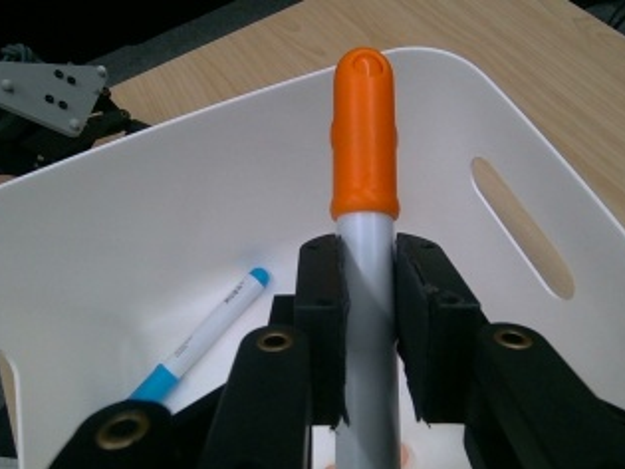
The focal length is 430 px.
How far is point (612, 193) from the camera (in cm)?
32.3
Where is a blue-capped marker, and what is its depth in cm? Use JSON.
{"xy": [155, 388], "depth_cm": 26.3}
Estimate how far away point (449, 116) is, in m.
0.211
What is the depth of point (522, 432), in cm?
5.6
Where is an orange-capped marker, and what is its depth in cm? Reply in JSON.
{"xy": [362, 122], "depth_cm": 10.8}
